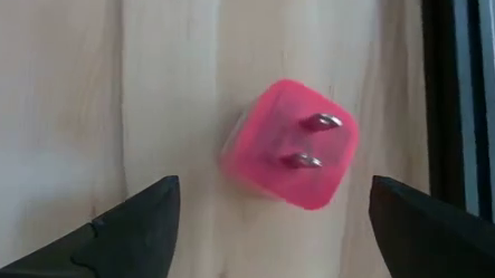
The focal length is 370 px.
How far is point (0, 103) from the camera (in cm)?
12.8
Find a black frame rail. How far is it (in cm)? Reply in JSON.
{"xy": [446, 67], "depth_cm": 15.7}
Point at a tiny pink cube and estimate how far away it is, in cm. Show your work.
Position in the image: (286, 146)
Edges: (266, 195), (322, 95)
Span in the image = √((322 - 266)² + (195 - 95)²) = 115 px
Actual span ≈ 3.5 cm
Depth = focal length × actual span / span in the image = 370 × 3.5 / 115 = 11.3 cm
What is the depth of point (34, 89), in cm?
13.1
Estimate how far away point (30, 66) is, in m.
0.13
